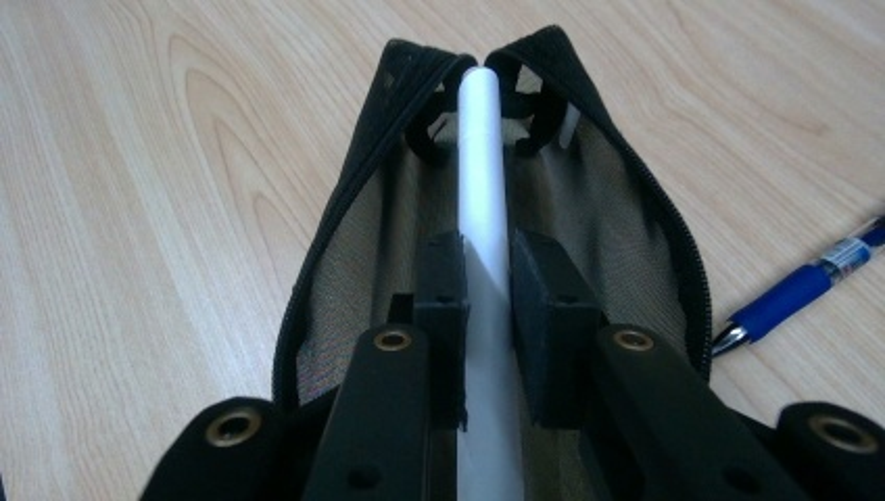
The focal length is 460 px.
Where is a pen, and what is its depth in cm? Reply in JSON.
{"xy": [825, 272], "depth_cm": 16.4}
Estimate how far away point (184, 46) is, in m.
0.240
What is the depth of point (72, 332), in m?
0.183
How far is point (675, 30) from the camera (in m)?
0.224
